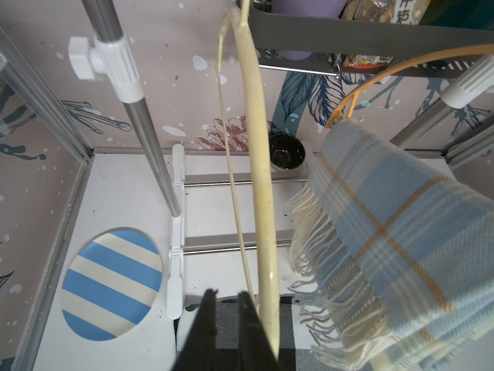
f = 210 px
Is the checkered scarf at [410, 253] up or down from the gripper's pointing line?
down

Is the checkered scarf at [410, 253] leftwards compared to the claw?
no

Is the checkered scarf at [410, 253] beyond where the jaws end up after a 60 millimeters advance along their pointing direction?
yes

